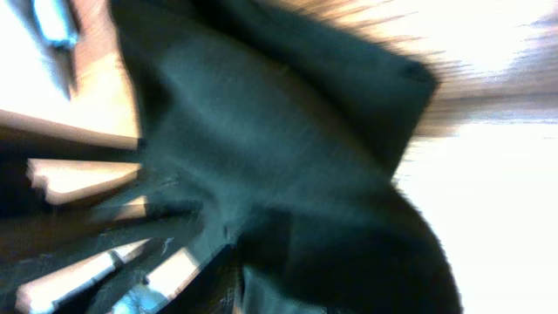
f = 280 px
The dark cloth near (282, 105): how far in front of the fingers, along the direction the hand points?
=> 0.085 meters forward.
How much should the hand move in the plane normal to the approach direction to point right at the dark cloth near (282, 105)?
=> 0.003 meters right / 0.031 meters up.
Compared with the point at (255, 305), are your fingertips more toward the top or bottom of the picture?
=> Top.
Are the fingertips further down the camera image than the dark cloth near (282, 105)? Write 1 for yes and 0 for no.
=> 1.
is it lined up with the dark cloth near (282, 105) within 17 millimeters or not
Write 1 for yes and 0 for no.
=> 0
